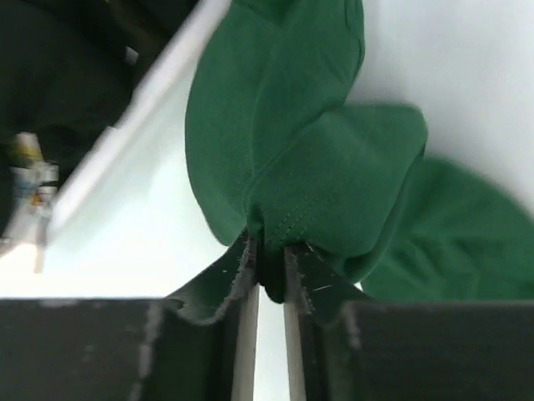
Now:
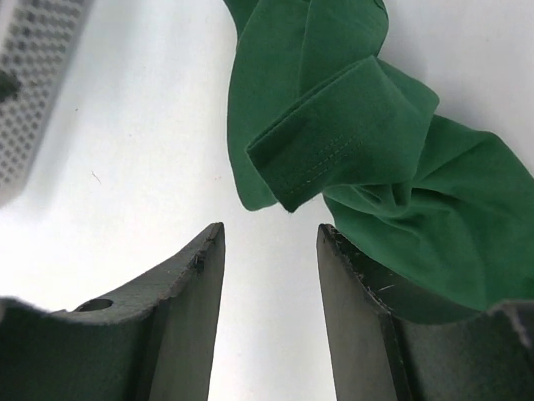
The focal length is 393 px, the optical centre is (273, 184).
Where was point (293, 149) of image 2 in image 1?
moved
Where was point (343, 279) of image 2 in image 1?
on the gripper
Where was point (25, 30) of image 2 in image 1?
moved
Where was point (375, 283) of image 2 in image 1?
on the gripper
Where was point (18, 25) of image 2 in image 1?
moved
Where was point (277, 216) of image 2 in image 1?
hidden
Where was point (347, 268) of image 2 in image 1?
on the gripper
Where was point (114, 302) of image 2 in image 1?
on the gripper
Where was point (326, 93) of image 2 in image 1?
moved
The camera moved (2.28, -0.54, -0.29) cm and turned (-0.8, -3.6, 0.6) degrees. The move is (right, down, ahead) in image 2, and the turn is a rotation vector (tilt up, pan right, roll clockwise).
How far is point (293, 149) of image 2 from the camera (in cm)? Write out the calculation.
In image 1: it moved, so can't triangulate
Estimated depth ≈ 13.7 cm
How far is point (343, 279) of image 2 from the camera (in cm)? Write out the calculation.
In image 1: it moves with the camera, so can't triangulate
Estimated depth ≈ 9.5 cm
